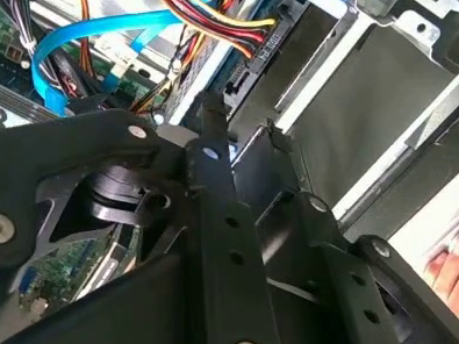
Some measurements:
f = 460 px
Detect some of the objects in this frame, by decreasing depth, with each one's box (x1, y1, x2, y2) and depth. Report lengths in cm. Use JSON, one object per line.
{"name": "blue flat cable", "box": [130, 27, 166, 53], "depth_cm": 27.8}
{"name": "blue flat cable", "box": [31, 10, 181, 116], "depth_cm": 17.3}

